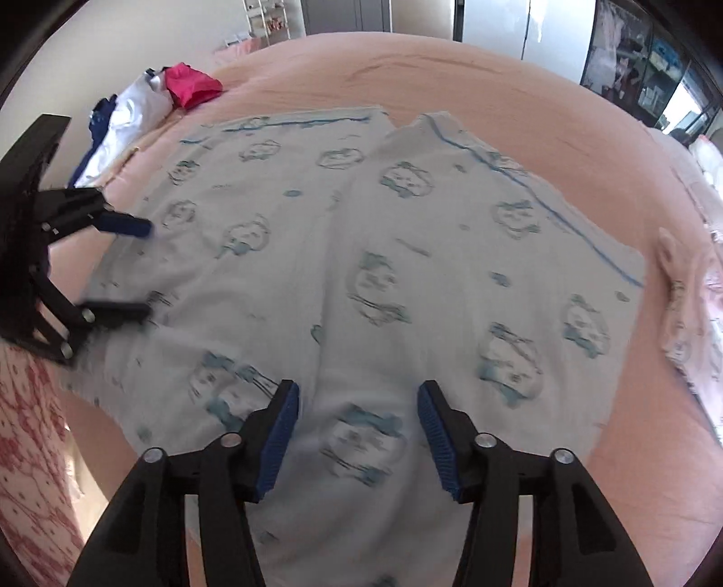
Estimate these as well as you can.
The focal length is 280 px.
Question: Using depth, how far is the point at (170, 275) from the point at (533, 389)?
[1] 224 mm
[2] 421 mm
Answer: [1]

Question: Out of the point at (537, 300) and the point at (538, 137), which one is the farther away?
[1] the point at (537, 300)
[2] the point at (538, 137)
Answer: [2]

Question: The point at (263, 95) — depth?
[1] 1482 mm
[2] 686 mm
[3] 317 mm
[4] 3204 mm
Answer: [3]

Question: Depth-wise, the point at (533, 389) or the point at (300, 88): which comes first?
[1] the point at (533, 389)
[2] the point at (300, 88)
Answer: [1]

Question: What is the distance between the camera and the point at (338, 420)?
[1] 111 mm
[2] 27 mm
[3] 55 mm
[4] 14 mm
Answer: [1]

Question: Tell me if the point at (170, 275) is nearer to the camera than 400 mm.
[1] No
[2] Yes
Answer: [2]

